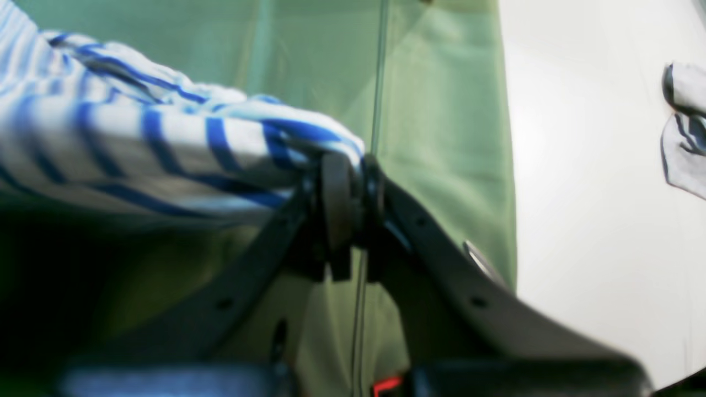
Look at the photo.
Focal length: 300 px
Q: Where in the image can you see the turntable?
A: I can't tell, because I don't see any turntable.
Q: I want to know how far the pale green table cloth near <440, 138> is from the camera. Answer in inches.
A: That's 13.2 inches.
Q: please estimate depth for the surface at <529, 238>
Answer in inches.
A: Approximately 13.5 inches.
